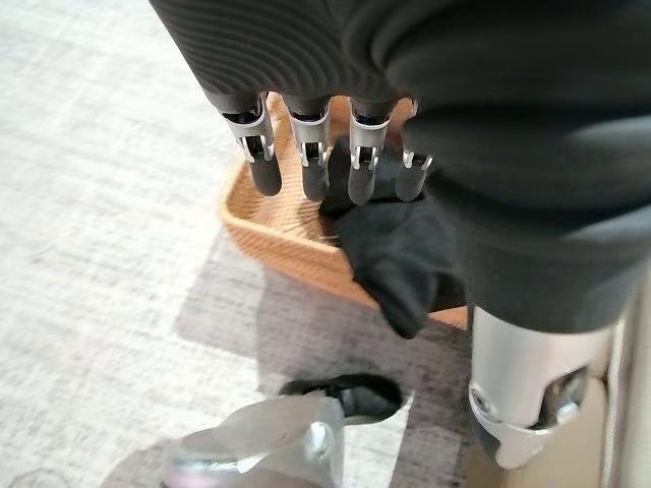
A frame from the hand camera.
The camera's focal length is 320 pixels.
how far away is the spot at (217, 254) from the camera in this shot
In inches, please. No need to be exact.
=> 22
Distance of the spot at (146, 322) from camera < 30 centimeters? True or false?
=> false
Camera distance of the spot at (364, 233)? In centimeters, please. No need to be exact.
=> 34
